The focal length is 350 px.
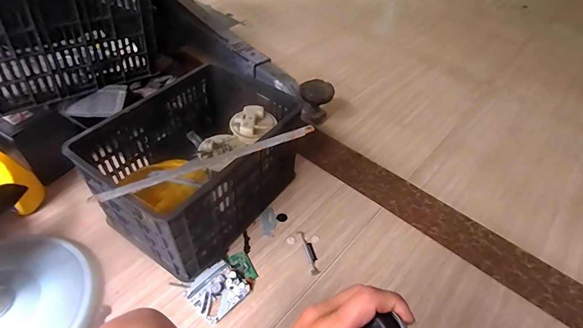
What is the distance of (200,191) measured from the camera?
0.704m

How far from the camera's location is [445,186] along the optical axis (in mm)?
1098

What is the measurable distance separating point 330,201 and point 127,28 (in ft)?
2.422

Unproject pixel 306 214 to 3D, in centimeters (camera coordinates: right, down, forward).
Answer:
(4.2, 14.7, 100.2)

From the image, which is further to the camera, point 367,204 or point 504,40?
point 504,40

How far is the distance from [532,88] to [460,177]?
658mm

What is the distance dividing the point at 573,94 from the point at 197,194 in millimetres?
1541

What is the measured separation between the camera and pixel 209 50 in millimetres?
1473

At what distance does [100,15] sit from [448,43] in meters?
1.488

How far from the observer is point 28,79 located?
2.837ft

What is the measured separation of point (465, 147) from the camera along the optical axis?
1.227 m

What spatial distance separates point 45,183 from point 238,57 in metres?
0.790

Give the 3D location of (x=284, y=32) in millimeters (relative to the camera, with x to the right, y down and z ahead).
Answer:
(-34, -650, 1794)

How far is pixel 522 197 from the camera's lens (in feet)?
3.553

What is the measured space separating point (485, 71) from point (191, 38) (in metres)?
1.301

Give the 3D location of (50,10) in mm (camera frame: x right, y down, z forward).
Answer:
(-545, -346, 817)

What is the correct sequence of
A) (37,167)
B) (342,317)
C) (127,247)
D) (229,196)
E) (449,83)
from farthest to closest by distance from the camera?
1. (449,83)
2. (37,167)
3. (127,247)
4. (229,196)
5. (342,317)

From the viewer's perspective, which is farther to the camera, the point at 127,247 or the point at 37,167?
the point at 37,167

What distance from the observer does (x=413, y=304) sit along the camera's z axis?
0.830m

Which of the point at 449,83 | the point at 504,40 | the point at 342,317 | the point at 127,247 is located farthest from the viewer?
the point at 504,40

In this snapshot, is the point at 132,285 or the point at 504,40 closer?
the point at 132,285

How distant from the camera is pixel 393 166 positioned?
3.786ft

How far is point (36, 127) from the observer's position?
95.6 cm
